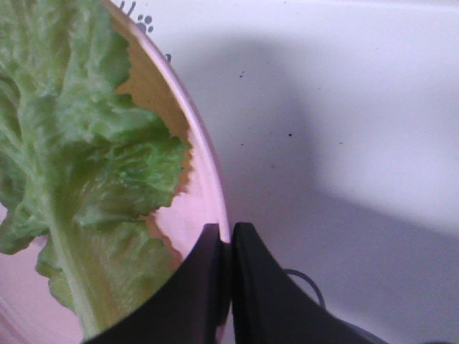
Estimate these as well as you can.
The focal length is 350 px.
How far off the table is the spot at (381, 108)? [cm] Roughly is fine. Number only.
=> 0
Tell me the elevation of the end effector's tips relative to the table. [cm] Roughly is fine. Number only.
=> 8
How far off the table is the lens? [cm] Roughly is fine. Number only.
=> 19
